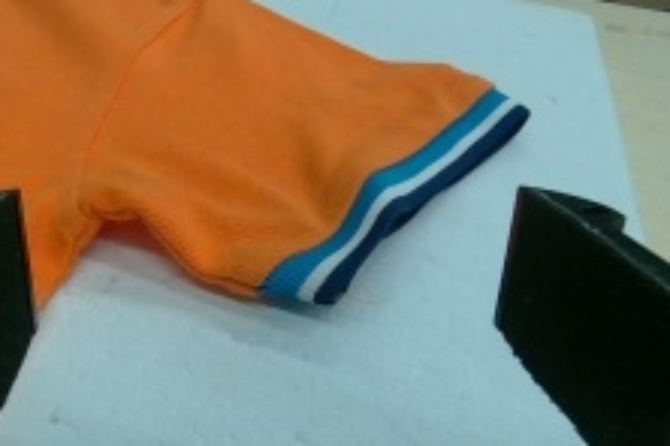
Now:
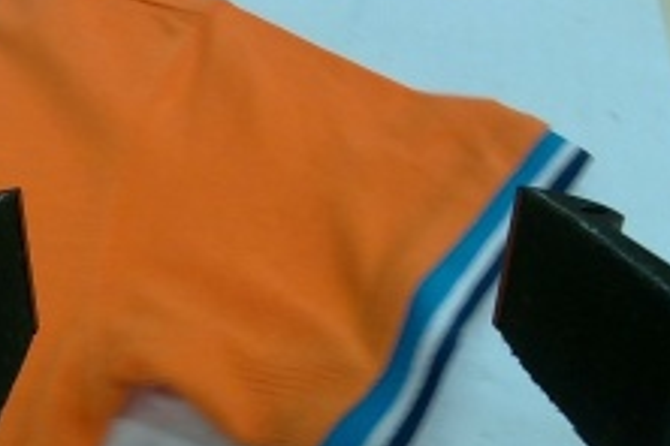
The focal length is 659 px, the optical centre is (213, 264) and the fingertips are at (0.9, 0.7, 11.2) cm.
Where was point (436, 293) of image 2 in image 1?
[385, 184]
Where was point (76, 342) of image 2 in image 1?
[58, 191]
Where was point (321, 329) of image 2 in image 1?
[281, 203]
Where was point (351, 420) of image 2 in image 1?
[302, 258]
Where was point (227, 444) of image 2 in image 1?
[186, 284]
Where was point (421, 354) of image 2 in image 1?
[367, 217]
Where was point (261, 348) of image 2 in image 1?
[226, 210]
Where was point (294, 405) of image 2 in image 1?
[251, 246]
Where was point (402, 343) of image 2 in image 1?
[351, 213]
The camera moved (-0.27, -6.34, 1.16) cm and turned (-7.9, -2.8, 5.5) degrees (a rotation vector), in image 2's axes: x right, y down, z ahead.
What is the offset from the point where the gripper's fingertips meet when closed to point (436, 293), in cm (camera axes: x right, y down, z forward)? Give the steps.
In image 1: (385, 184)
Lens distortion: small
With the camera's turn undone = (385, 184) rotated by (7.9, 2.8, -5.5) degrees = (412, 69)
Disparity in y = 69 - 293 = -224 px
Pixels from centre = 69 - 264 = -195 px
Depth = (focal length * move down - pixels from centre * move ahead) / disparity = (659 * (-6.34) - (-195) * 1.16) / (-224) = (-4178.06 - (-226.2)) / (-224) = -3951.86 / (-224) = 17.6 cm
Right of the camera = (x - centre x) * depth / focal length = (436 - 213) * 17.6 / 659 = 6.0 cm
Down from the camera = (y - centre y) * depth / focal length = (293 - 264) * 17.6 / 659 = 0.8 cm
From the fingertips = (right, down, depth) - fingertips = (6.0, 0.8, 17.6) - (0.9, 0.7, 11.2) = (5.1, 0.1, 6.4) cm
Between the fingers? no
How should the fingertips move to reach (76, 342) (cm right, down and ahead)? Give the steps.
In image 1: (58, 191)
Lens distortion: small
With the camera's turn undone = (58, 191) rotated by (7.9, 2.8, -5.5) degrees = (78, 112)
Disparity in y = 112 - 342 = -230 px
Pixels from centre = 112 - 264 = -152 px
Depth = (focal length * move down - pixels from centre * move ahead) / disparity = (659 * (-6.34) - (-152) * 1.16) / (-230) = (-4178.06 - (-176.32)) / (-230) = -4001.74 / (-230) = 17.4 cm
Right of the camera = (x - centre x) * depth / focal length = (76 - 213) * 17.4 / 659 = -3.6 cm
Down from the camera = (y - centre y) * depth / focal length = (342 - 264) * 17.4 / 659 = 2.1 cm
From the fingertips = (right, down, depth) - fingertips = (-3.6, 2.1, 17.4) - (0.9, 0.7, 11.2) = (-4.5, 1.4, 6.2) cm
Between the fingers? no
